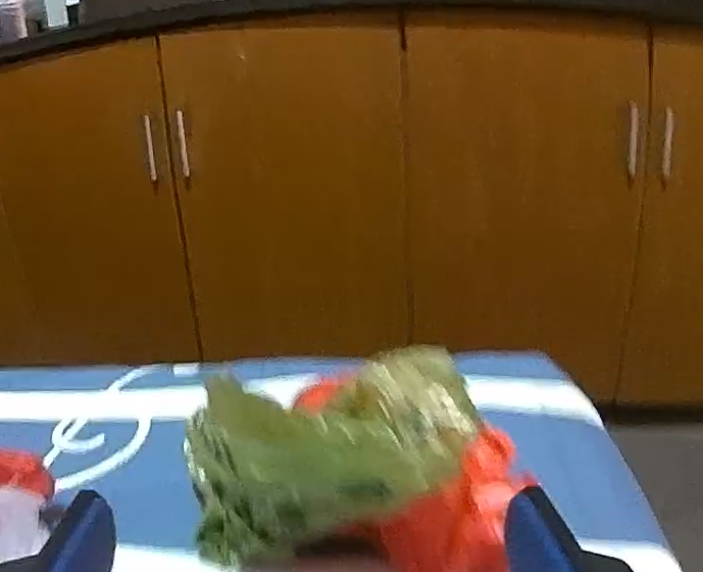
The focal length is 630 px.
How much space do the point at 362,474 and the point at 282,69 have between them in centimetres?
83.0

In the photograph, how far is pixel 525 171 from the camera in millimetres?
922

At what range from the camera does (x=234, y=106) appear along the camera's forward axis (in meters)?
0.938

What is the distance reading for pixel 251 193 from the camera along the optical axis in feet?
3.247

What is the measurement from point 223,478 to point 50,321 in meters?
1.101

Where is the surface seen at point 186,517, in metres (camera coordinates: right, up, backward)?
(-0.075, -0.105, -0.265)

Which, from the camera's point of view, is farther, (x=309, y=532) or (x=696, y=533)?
(x=696, y=533)

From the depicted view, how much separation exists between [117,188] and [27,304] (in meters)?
0.341

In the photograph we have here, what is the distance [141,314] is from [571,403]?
3.016ft

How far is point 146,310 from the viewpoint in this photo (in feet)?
3.605

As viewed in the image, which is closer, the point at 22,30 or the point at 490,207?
the point at 490,207

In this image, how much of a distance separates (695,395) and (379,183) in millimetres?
695

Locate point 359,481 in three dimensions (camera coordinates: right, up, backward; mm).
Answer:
(3, -58, -179)

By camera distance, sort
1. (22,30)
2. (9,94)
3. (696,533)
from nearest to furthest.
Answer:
(696,533)
(9,94)
(22,30)

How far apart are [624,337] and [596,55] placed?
1.535 feet

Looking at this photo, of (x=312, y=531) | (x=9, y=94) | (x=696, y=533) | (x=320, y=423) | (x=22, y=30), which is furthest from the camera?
(x=22, y=30)

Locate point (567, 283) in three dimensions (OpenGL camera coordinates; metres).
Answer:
(0.352, 0.008, -0.981)

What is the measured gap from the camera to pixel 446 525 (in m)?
0.194

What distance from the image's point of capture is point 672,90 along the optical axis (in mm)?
837

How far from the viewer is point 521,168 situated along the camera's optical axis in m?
0.922

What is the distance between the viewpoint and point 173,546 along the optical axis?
247 mm

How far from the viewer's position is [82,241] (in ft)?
3.480
